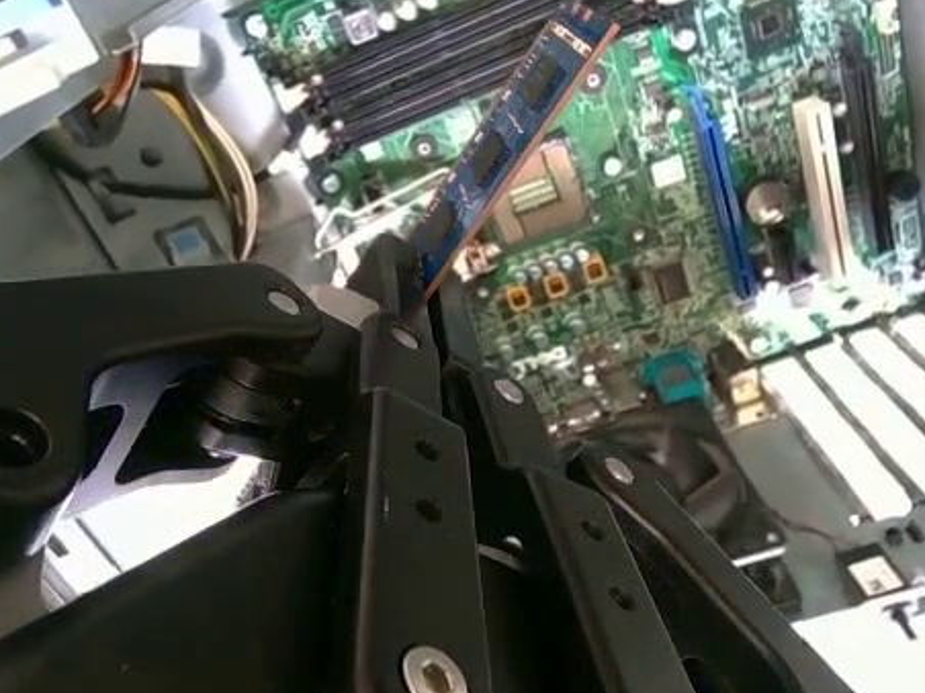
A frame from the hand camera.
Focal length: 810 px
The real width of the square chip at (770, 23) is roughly two centimetres.
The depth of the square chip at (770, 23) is thirty-two centimetres.
